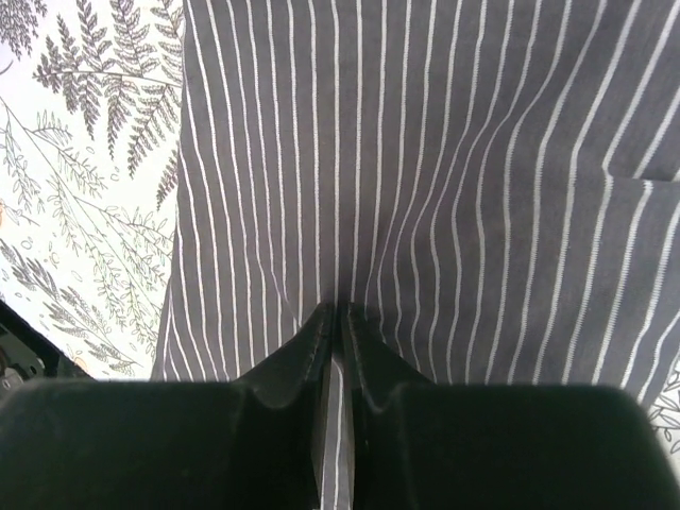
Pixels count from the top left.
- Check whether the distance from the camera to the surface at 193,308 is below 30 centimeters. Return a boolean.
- true
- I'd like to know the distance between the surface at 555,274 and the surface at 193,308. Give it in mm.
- Looks like 146 millimeters.
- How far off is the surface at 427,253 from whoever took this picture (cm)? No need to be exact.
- Approximately 14 centimeters.
